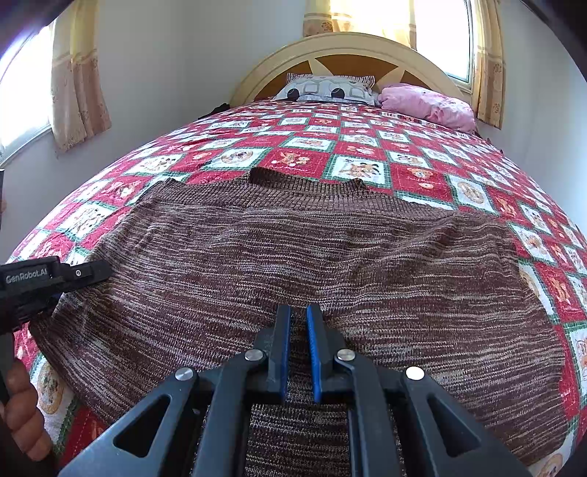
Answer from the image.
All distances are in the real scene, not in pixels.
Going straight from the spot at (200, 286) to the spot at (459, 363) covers 6.5 inches.
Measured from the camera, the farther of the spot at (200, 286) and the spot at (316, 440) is the spot at (200, 286).
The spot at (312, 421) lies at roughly 3.3 inches from the camera.
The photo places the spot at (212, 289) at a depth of 5.4 inches.
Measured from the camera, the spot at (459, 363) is 3.5 inches away.
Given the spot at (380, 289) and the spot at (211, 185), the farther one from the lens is the spot at (211, 185).
